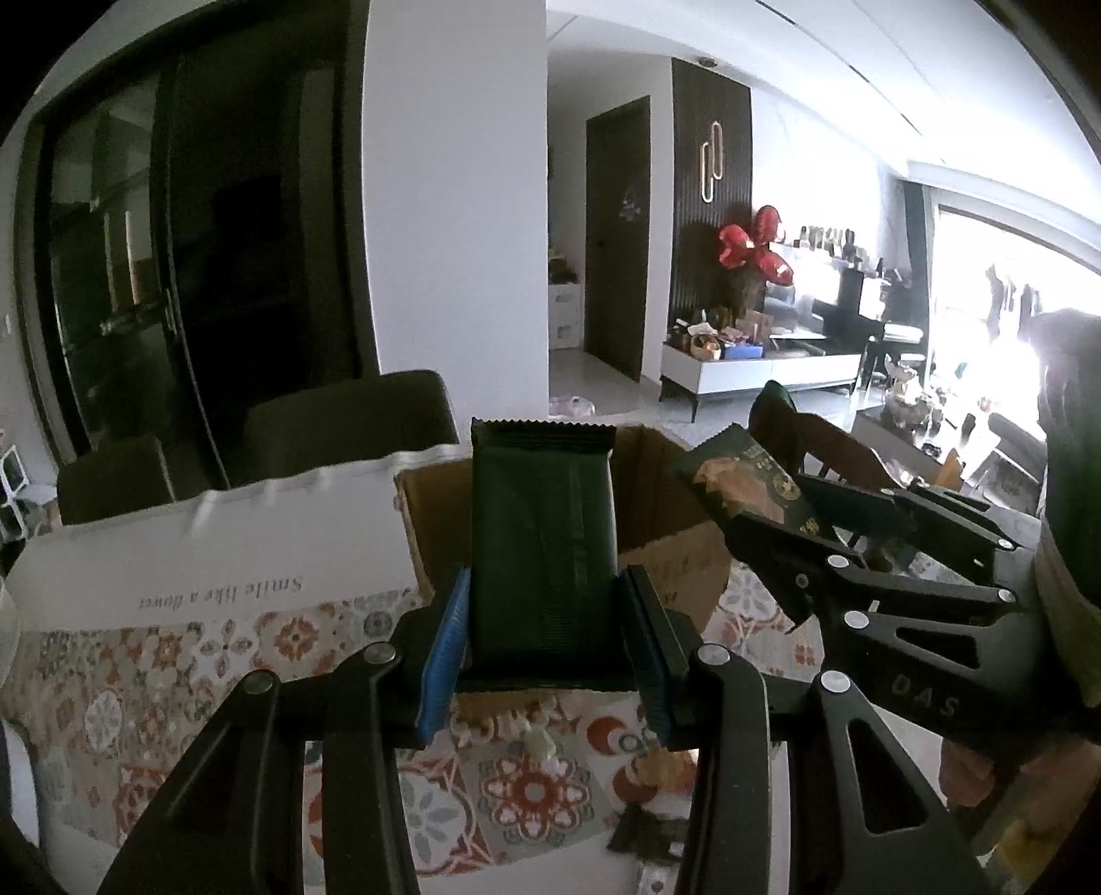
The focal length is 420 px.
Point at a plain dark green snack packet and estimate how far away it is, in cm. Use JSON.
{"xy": [544, 570], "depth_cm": 12.1}
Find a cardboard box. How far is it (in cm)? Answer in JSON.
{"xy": [433, 498], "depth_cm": 33.6}
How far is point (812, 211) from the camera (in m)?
2.336
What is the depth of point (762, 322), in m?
2.383
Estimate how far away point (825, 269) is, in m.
2.579
